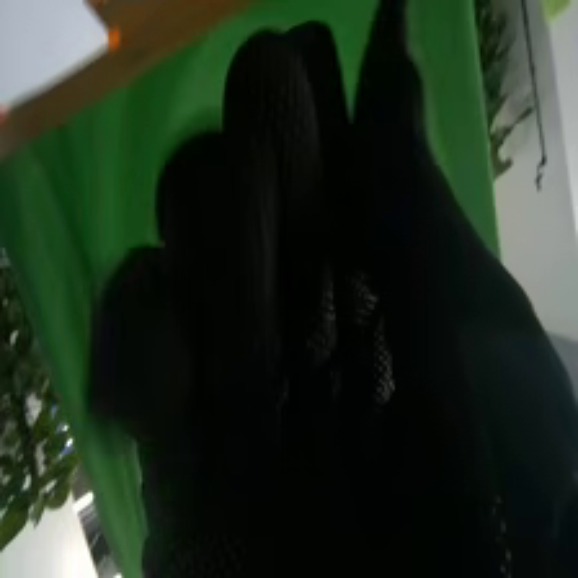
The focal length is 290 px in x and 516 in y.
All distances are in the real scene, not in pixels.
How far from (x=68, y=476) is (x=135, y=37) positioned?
10.157 feet

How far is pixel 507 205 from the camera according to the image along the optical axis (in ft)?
8.976

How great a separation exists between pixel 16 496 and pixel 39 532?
0.356m

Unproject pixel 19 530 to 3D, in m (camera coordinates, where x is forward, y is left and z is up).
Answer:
(2.450, 2.299, -1.154)

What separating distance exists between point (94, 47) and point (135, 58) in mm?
55

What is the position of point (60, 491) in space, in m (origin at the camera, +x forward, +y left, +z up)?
(2.571, 2.058, -1.024)

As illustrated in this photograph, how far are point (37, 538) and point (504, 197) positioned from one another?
4656mm

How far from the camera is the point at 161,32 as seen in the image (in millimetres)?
366

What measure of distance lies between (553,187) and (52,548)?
4.818 meters

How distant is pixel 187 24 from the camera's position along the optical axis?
37.9 cm

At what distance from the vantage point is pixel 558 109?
2277 mm

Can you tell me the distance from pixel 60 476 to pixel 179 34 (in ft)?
10.170

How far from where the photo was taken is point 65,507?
2.854 metres

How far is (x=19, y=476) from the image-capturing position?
2.419 meters

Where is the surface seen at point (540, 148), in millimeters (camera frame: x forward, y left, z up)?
(2422, -2084, 655)

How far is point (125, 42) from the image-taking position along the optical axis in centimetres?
34.7

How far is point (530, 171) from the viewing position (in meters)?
2.518

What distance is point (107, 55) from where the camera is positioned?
347 millimetres
